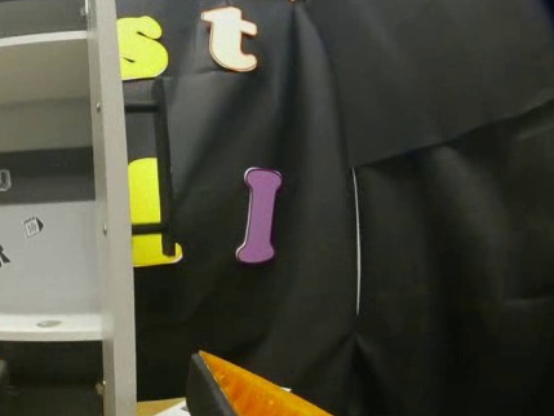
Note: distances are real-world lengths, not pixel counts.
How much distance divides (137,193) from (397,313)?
85.2 centimetres

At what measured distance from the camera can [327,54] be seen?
49.78 inches

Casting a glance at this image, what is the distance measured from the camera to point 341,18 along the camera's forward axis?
1160 millimetres

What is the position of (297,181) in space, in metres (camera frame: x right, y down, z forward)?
(0.066, -0.087, 1.165)

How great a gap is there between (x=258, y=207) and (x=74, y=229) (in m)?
0.56

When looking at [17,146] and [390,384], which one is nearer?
[17,146]

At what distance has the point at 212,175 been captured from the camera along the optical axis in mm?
1042

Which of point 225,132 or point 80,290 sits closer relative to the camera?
point 80,290

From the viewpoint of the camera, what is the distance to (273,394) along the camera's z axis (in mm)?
117

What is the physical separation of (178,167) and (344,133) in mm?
584

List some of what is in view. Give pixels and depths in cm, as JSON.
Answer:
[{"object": "shelf", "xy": [9, 324], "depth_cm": 39.2}]

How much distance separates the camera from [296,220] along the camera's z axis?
3.792 ft

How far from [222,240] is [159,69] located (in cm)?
56.3

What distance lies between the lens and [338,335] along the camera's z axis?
121.0cm

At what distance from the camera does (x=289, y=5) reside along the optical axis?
124.4 cm

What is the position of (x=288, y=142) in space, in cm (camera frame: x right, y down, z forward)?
(4.6, -21.5, 116.5)

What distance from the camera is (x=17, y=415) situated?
41.9 cm
